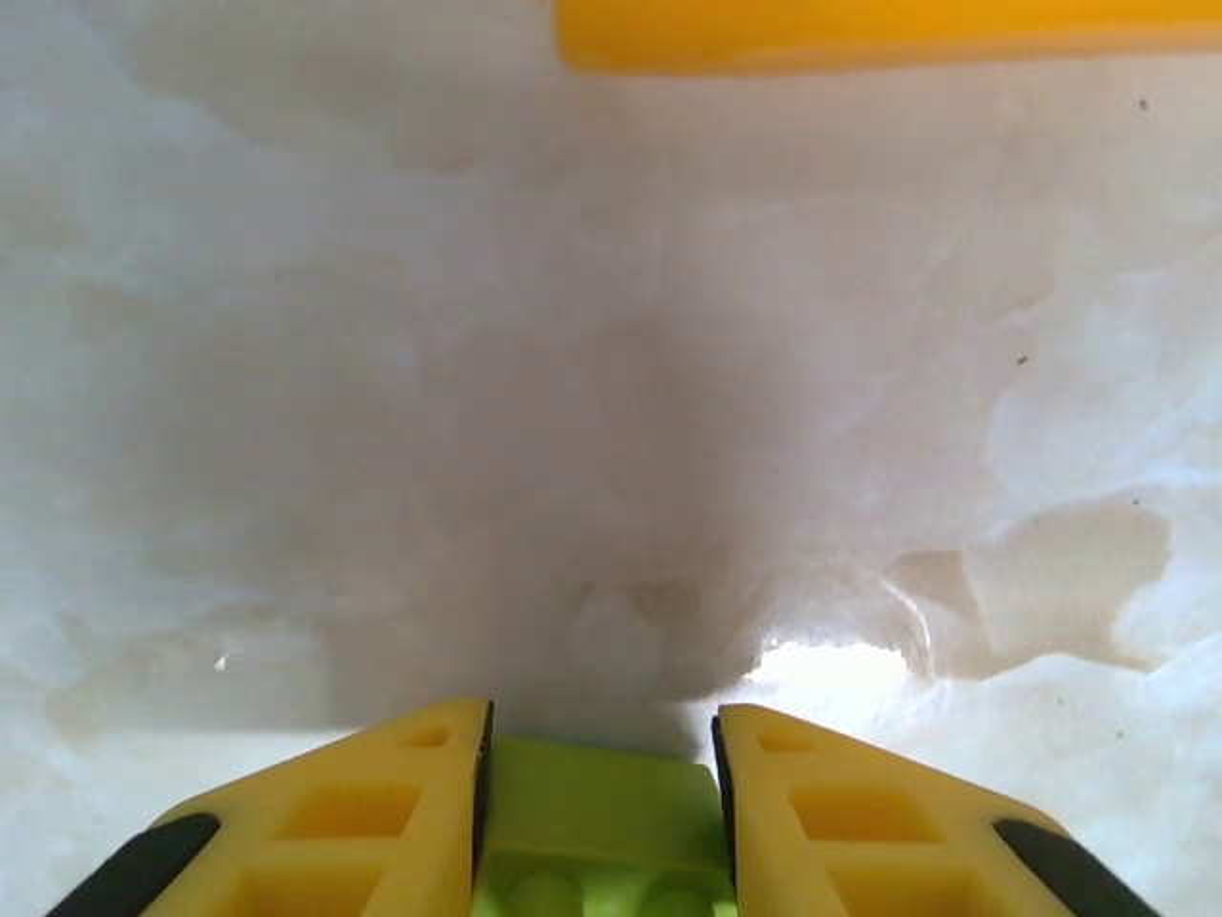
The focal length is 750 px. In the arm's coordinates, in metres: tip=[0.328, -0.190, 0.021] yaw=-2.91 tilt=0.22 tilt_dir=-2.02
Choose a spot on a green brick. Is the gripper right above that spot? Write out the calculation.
Green brick: pixel (596, 826)
Spot straight below the gripper: (604, 739)
Offset right in the image ≈ -0.002 m
Offset up in the image ≈ -0.001 m
Image right, in the arm's axes = (cos(yaw), sin(yaw)) = (cos(-2.91), sin(-2.91)) = (-0.973, -0.230)
Image up, in the arm's axes = (-sin(yaw), cos(yaw)) = (0.230, -0.973)
Move = offset right × image right + offset up × image up = -0.002 × (-0.973, -0.230) + (-0.001) × (0.230, -0.973) = (0.002, 0.001) m
New position = tip + move = (0.328, -0.190) + (0.002, 0.001) = (0.330, -0.189) m
Length of the move = √(0.002² + 0.001²) = 0.002 m
Lined up (within 0.02 m)? 0.002 < 0.02, so yes
